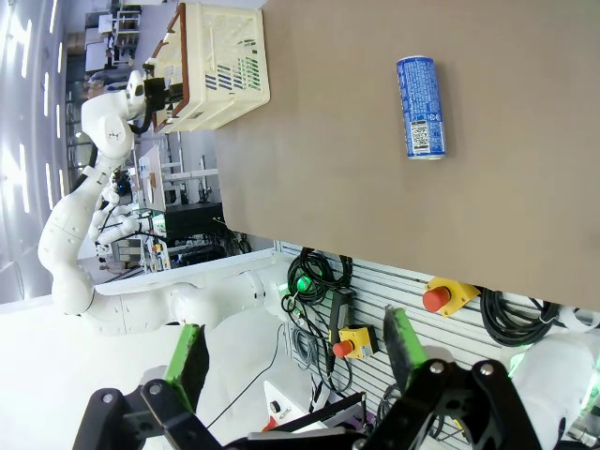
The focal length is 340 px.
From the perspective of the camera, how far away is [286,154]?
0.746 meters

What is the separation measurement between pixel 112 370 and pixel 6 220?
2741mm

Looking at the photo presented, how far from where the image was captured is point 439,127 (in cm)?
39.2

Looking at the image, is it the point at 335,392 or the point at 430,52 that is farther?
the point at 335,392

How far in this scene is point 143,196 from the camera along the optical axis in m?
3.393

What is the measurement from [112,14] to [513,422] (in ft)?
26.253

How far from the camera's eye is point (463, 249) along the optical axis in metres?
0.427

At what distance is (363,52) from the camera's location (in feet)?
1.642

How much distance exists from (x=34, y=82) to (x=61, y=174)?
6.896 feet

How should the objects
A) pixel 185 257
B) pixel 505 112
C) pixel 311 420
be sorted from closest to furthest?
pixel 505 112 < pixel 311 420 < pixel 185 257

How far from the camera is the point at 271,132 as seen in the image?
78.3 centimetres

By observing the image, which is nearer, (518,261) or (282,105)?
(518,261)

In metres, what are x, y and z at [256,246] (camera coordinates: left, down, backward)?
(0.385, 0.141, -3.003)

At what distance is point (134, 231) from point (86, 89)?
473.9 cm

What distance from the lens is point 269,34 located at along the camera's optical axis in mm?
707

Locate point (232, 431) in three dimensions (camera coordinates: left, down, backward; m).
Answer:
(0.457, 1.363, -1.985)

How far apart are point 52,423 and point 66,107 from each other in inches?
249.89

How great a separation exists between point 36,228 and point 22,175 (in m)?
0.773

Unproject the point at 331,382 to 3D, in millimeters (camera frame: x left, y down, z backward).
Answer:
(-99, 475, -980)

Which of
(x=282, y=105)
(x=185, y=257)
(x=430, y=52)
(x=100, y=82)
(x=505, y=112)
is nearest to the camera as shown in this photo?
(x=505, y=112)

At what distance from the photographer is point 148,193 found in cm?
313.6

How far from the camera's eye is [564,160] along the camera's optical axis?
0.288m

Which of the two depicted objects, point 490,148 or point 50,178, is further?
point 50,178
